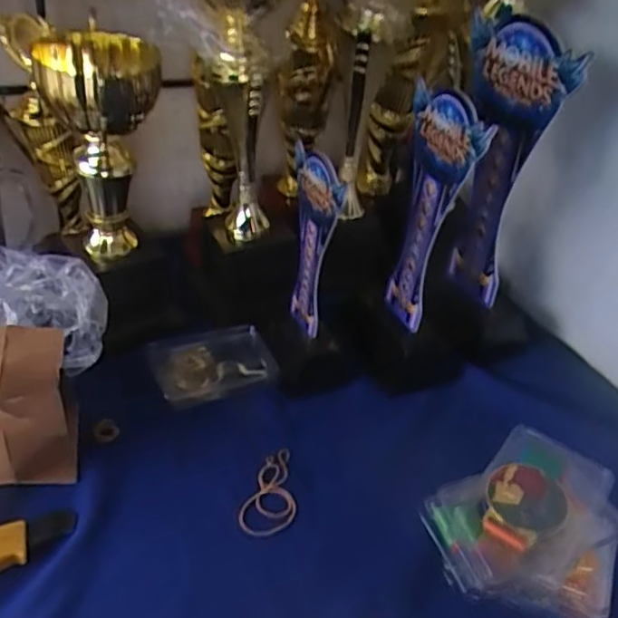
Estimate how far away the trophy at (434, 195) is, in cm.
56.9
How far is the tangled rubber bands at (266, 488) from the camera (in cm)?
49.8
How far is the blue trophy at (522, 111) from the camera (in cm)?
58.2
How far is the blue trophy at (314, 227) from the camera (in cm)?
56.5
